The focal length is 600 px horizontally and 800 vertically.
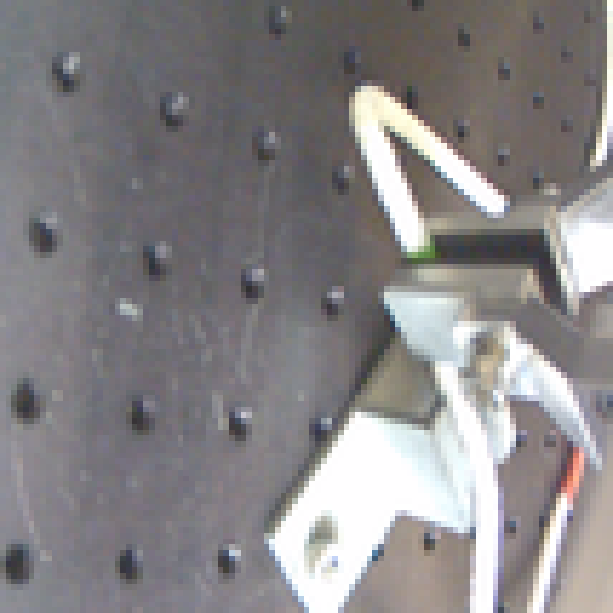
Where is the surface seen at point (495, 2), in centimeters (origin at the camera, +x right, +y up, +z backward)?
(6.8, 8.1, -19.9)

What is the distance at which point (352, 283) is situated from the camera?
155 millimetres

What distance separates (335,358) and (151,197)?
2.24 inches

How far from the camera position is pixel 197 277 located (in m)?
0.126

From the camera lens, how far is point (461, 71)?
185 mm

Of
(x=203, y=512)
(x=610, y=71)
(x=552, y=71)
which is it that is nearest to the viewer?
(x=203, y=512)

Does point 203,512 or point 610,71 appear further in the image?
point 610,71

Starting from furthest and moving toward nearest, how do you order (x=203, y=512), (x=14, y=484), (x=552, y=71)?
1. (x=552, y=71)
2. (x=203, y=512)
3. (x=14, y=484)

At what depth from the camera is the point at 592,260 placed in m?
0.124

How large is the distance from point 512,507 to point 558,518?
0.125 ft

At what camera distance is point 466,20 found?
187mm

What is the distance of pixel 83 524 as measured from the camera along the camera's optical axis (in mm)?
111

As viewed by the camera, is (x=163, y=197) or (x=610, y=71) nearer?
(x=163, y=197)

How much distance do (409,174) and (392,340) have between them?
0.036 m

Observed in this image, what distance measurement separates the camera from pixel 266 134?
0.453ft

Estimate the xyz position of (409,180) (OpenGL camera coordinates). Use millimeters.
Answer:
(29, 27, -169)

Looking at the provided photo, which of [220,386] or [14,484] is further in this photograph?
[220,386]

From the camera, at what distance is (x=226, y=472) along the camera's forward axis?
132mm

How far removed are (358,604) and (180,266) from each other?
0.285 feet

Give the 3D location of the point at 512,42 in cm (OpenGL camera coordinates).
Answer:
(7.6, 7.2, -20.5)

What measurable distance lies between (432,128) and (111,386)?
11.0 cm

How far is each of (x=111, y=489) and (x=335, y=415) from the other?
0.060 metres

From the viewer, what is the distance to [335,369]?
15.2cm
